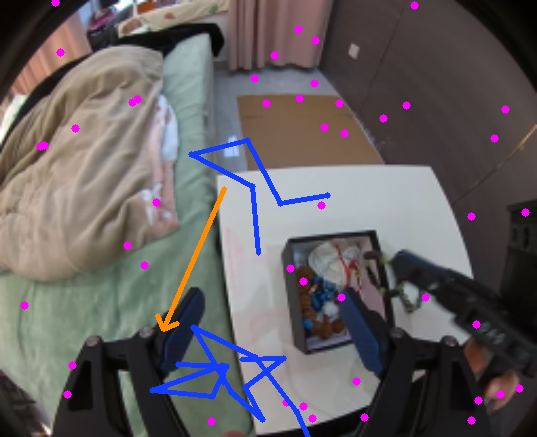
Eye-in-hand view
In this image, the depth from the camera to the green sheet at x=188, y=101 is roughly 39.0 cm.
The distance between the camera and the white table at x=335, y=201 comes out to 30.0 cm.
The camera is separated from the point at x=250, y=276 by 25.0 cm.
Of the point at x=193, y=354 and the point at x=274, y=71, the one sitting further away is the point at x=274, y=71.
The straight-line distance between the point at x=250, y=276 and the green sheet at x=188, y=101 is 43.1 cm.
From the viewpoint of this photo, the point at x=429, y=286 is 11.3 cm away.
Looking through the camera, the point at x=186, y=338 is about 8.6 cm away.
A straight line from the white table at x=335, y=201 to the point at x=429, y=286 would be 20.6 cm long.
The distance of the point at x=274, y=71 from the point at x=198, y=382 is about 177.9 cm.
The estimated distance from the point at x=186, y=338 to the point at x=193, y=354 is 16.8 cm.
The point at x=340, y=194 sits 30.5 cm from the camera.
